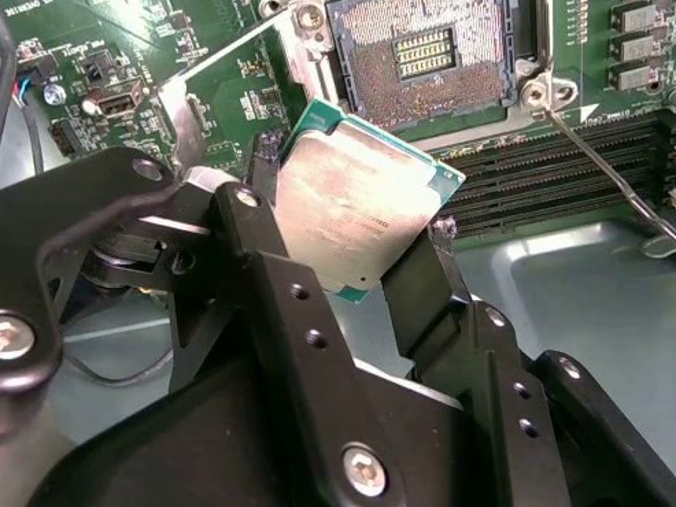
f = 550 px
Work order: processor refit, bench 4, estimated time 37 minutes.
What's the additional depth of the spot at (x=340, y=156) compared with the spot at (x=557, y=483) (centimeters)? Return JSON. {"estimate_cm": 5.5}
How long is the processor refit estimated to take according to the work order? 37 minutes
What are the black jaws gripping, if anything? They are gripping a square computer processor with a silver metal top and green edges.
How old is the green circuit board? The photo can't show how old the board is.
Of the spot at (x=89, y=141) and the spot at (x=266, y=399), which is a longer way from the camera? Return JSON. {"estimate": "spot at (x=89, y=141)"}
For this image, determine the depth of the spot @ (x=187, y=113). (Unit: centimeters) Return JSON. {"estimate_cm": 14.5}
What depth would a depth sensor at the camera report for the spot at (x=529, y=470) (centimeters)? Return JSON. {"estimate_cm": 8.1}
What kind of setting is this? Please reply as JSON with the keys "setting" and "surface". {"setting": "inside an open computer case", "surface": "grey metal panel with a green circuit board"}
